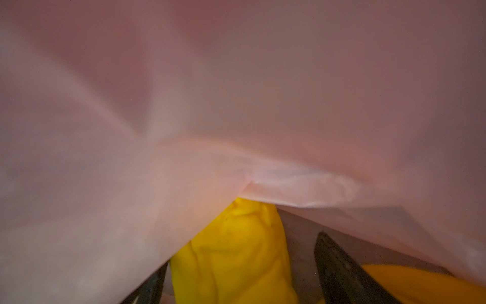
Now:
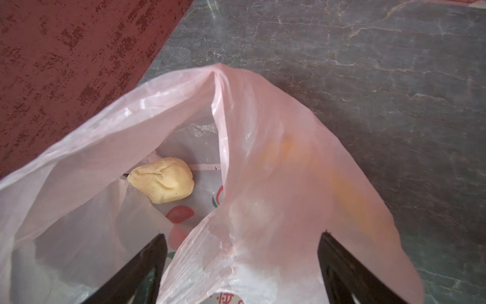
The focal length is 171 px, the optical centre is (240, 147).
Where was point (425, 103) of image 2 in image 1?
out of view
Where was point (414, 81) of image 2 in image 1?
out of view
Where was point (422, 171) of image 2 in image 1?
out of view
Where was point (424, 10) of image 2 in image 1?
out of view
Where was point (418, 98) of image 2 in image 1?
out of view
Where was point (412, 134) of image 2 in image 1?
out of view
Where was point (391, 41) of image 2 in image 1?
out of view
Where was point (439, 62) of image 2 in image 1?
out of view
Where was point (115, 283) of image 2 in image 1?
on the gripper
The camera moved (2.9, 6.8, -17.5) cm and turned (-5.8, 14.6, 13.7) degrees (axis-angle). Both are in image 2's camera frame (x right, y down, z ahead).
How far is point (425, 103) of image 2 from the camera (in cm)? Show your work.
Same point in image 1: out of view, so can't triangulate
Depth ≈ 23.9 cm
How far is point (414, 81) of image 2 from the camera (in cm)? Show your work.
Same point in image 1: out of view, so can't triangulate
Depth ≈ 25.1 cm
